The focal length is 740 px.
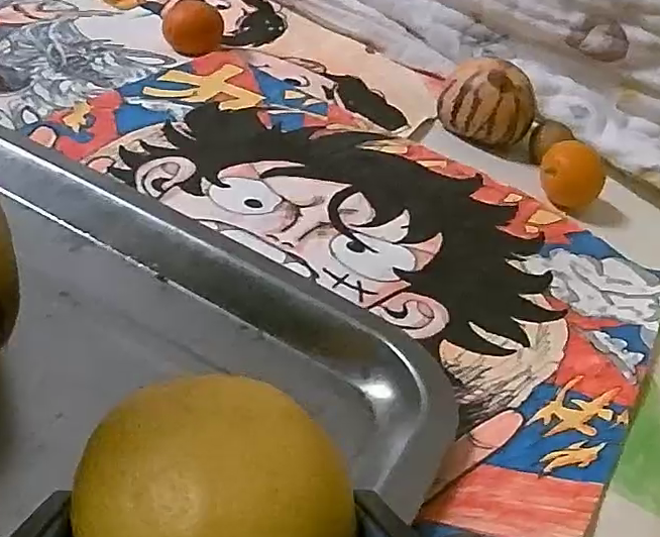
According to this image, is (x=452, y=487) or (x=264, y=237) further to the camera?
(x=264, y=237)

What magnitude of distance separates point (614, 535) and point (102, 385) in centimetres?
15.4

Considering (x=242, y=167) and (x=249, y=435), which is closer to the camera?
(x=249, y=435)

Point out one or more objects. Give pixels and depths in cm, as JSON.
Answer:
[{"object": "lemon", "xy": [213, 524], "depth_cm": 10.7}]

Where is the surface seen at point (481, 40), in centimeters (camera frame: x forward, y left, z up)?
(44.0, -9.4, 13.8)

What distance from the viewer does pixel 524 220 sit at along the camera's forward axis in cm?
33.6

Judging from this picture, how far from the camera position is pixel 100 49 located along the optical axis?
0.385 metres

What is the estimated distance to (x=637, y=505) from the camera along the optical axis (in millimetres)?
212

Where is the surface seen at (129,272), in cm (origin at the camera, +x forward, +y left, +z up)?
(24.7, 6.7, -0.1)

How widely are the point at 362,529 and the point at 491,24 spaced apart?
1.227 feet

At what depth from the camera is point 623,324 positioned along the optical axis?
0.939 ft

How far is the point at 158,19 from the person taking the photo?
440 mm

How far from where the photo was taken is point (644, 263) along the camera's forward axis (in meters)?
0.351

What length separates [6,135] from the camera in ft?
0.898

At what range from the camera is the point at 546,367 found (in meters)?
0.257

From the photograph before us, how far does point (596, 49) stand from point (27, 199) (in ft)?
1.047

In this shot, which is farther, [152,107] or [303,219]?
[152,107]

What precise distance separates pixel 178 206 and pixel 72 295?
0.230 ft
